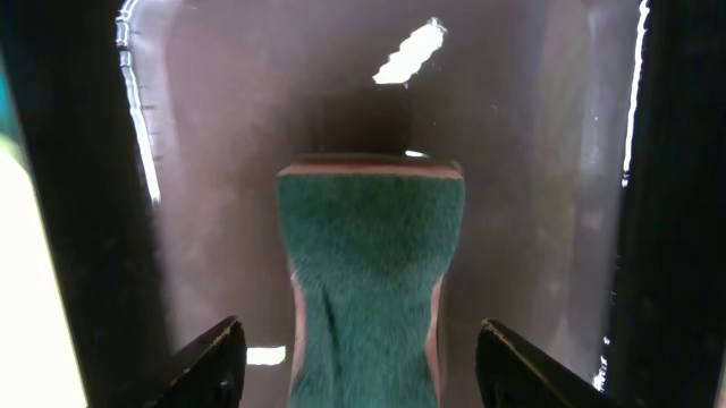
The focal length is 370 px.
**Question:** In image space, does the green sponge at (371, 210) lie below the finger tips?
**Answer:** no

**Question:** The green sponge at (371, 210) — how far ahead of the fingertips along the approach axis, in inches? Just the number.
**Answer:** 0.6

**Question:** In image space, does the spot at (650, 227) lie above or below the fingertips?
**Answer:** above

